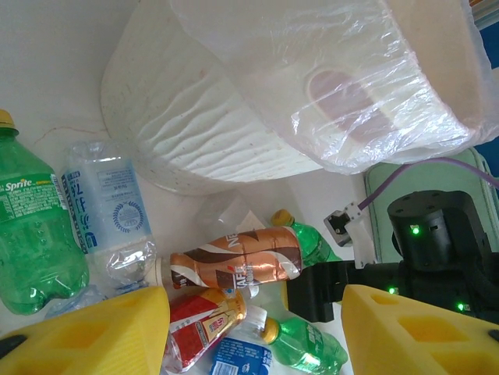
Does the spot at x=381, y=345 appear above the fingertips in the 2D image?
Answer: No
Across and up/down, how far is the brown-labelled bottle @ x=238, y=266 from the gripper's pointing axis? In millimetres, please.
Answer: 15 millimetres left, 134 millimetres down
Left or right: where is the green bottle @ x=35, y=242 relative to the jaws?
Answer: Left
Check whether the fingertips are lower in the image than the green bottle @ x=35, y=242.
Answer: Yes
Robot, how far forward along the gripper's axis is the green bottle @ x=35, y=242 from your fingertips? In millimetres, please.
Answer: Approx. 115 millimetres
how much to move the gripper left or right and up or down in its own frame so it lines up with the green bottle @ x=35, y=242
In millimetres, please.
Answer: 162 millimetres left, 63 millimetres down
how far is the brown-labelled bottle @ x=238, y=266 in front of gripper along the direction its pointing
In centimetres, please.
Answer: Approx. 17.5 centimetres
